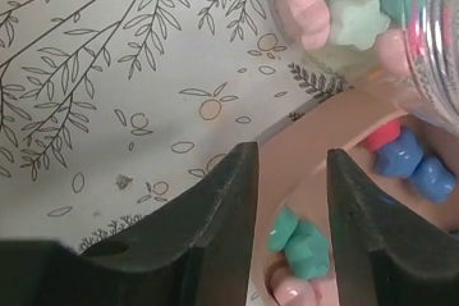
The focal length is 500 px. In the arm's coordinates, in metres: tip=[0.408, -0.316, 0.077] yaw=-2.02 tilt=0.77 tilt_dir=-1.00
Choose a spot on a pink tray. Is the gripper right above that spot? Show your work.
Pink tray: pixel (293, 156)
Going straight down, the gripper lands at: (229, 113)
Gap right in the picture ≈ 0.014 m
Gap up in the picture ≈ -0.010 m
Picture right, in the arm's axes = (cos(yaw), sin(yaw)) = (cos(-2.02), sin(-2.02)) = (-0.434, -0.901)
Picture up, in the arm's axes = (-sin(yaw), cos(yaw)) = (0.901, -0.434)
Move = gap right × picture right + gap up × picture up = 0.014 × (-0.434, -0.901) + (-0.010) × (0.901, -0.434) = (-0.015, -0.008) m
Target = tip + move = (0.408, -0.316) + (-0.015, -0.008) = (0.393, -0.324) m
Distance to move = √((-0.015)² + (-0.008)²) = 0.017 m
Lined up (within 0.02 m)? 0.017 < 0.02, so yes
